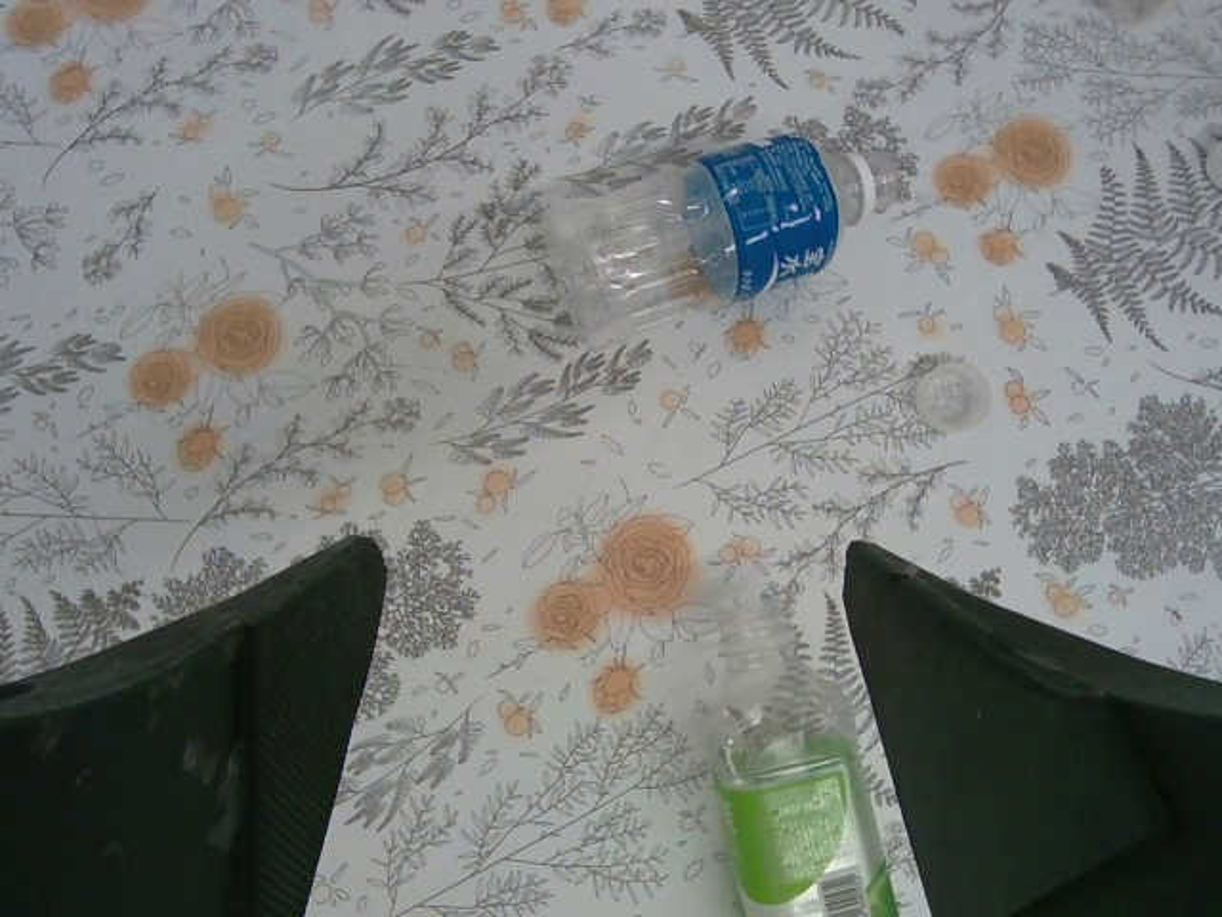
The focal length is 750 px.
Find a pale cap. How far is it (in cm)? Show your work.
Position in the image: (949, 392)
Opposite edges: (917, 413), (984, 380)
Apparent size = sqrt((984 - 917)^2 + (413 - 380)^2) = 75 px
Physical size ≈ 3.5 cm
Distance = focal length * physical size / apparent size = 750 * 3.5 / 75 = 35.0 cm
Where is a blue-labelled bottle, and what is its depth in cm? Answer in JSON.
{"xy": [716, 224], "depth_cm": 31.6}
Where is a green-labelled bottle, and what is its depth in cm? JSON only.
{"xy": [804, 822], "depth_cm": 27.2}
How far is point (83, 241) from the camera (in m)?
0.361
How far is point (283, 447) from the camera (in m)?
0.347
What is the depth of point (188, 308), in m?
0.357
